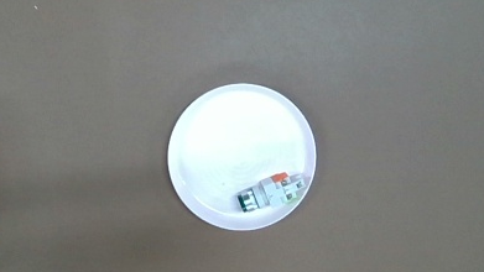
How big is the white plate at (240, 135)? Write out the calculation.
Actual span ≈ 18.3 cm
Edges: (168, 157), (315, 157)
Span in pixels = 315 − 168 = 147 px
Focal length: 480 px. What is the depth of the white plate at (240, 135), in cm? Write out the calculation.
Distance from the camera = focal length × actual span ÷ span in pixels = 480 × 18.3 ÷ 147 = 59.8 cm
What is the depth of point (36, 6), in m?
0.599
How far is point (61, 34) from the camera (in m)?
0.602
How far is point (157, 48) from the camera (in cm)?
60.2
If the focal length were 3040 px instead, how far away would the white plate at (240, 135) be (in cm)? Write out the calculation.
Distance from the camera = focal length × actual span ÷ span in pixels = 3040 × 18.3 ÷ 147 = 378.4 cm
